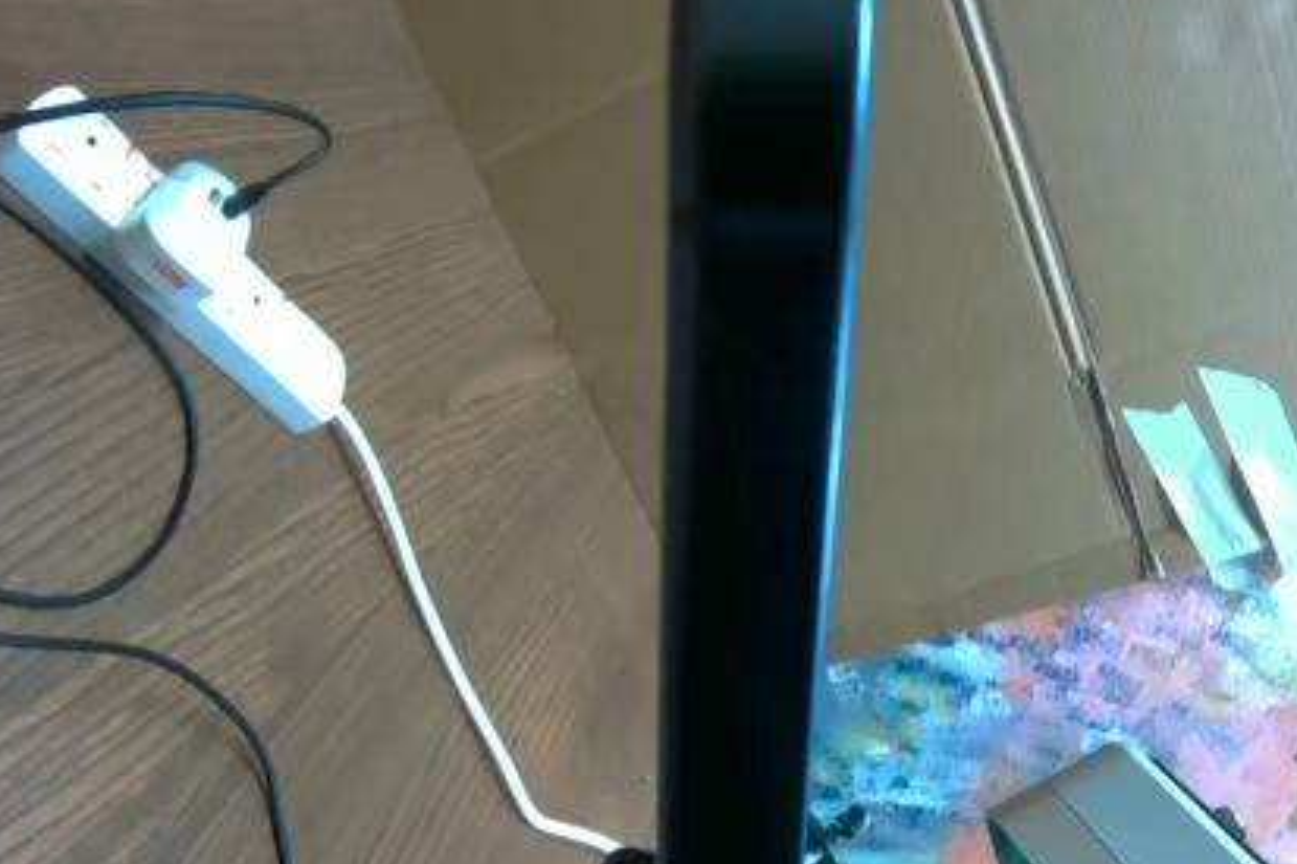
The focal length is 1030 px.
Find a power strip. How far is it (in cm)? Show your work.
Pixel: (142, 218)
Opposite edges: (50, 124), (344, 380)
Apparent size = √((344 − 50)² + (380 − 124)²) = 390 px
Real size ≈ 19.1 cm
Distance from the camera = focal length × real size ÷ apparent size = 1030 × 19.1 ÷ 390 = 50.4 cm
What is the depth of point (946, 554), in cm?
102.0
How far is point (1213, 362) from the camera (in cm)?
90.1
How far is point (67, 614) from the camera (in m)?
0.43
